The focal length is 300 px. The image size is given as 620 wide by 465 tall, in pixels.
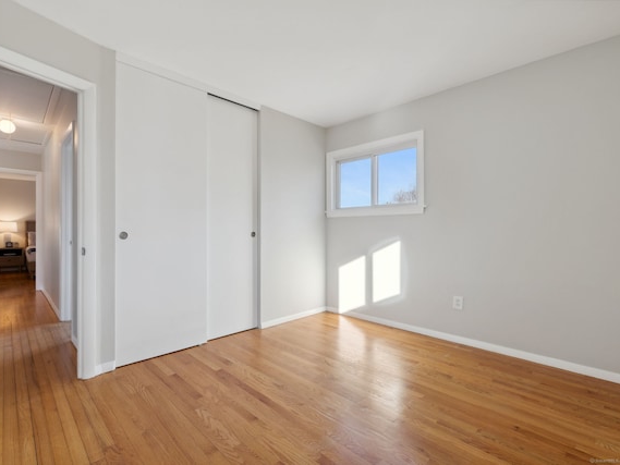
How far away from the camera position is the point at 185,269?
273 centimetres

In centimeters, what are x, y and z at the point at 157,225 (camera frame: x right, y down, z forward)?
(-131, -6, 254)

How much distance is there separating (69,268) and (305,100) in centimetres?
328

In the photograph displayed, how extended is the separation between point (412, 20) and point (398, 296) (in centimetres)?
255

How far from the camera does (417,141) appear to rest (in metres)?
3.26

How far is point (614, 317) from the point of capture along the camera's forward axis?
7.46 feet

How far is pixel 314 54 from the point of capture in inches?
96.2

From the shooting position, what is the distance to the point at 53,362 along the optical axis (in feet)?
7.89

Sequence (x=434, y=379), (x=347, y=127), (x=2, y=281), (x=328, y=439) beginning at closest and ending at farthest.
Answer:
(x=328, y=439), (x=434, y=379), (x=347, y=127), (x=2, y=281)

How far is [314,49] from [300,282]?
2.53 meters

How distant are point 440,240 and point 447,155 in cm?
84

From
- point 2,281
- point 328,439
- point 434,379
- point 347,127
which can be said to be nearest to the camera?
point 328,439

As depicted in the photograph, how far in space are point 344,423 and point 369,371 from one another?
69 centimetres

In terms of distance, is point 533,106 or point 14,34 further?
point 533,106

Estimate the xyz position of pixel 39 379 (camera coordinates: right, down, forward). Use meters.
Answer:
(-1.94, 1.06, 2.11)

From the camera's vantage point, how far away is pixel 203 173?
2845mm

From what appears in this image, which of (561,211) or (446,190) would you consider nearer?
(561,211)

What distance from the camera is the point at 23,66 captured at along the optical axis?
184cm

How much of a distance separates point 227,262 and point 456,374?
225cm

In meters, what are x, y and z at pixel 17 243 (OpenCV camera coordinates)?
(-7.47, 0.28, 7.47)

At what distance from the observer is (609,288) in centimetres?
230

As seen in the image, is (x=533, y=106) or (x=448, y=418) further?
(x=533, y=106)

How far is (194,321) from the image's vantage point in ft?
9.16
